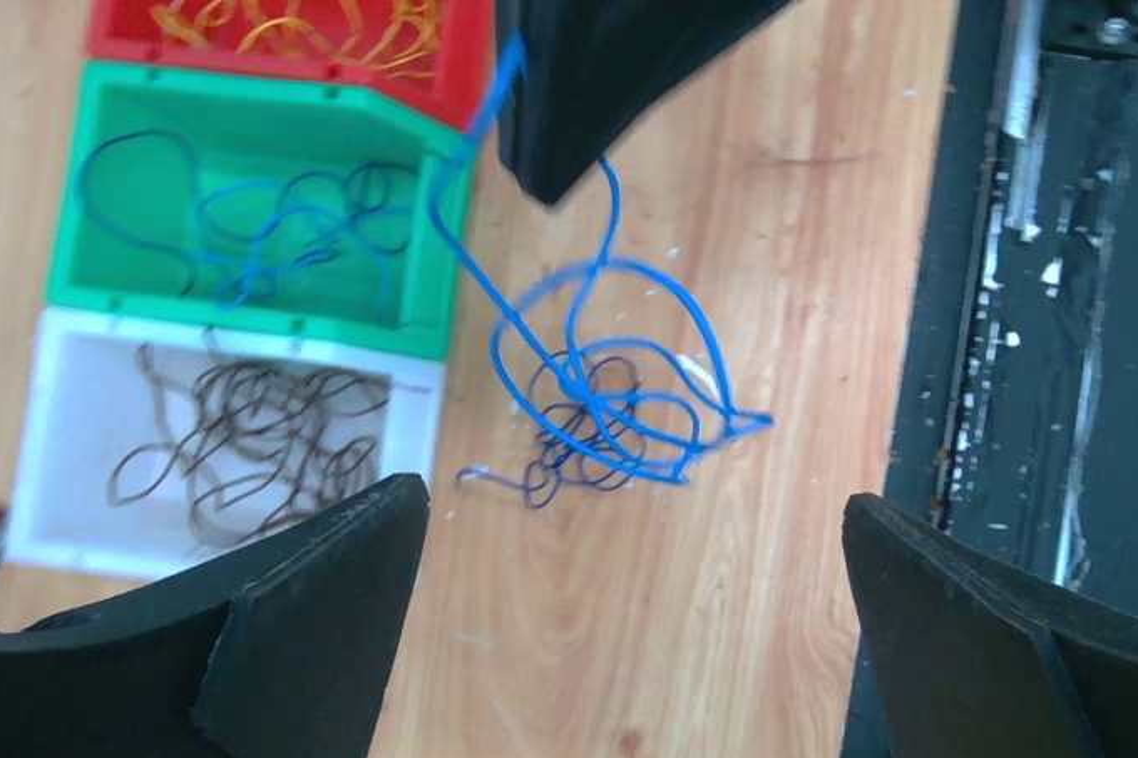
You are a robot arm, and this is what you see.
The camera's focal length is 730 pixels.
Width-wise, the green plastic bin at (x=270, y=129) comes in at 0.120 m.
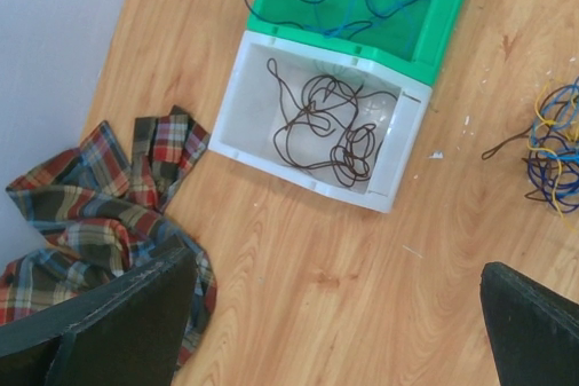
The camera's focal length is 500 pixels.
Width-wise, the white plastic bin at (x=250, y=123) comes in at 0.119 m.
